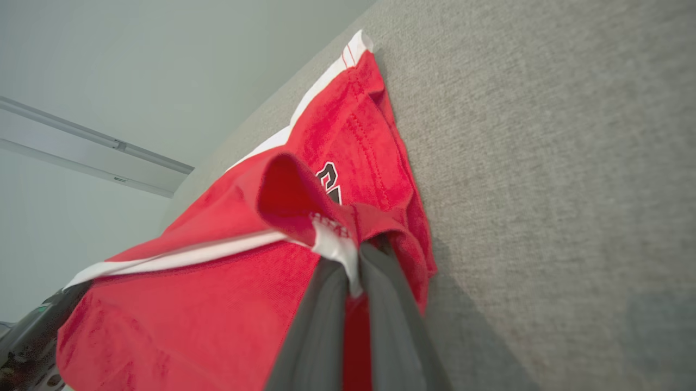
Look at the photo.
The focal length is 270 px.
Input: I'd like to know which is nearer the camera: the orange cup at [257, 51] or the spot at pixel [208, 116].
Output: I don't see the orange cup anywhere in the frame.
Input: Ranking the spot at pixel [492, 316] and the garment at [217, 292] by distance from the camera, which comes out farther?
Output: Out of the spot at pixel [492, 316] and the garment at [217, 292], the one further from the camera is the garment at [217, 292].
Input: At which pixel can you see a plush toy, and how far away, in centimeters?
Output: I'd need a view that shows the plush toy, and this one doesn't.
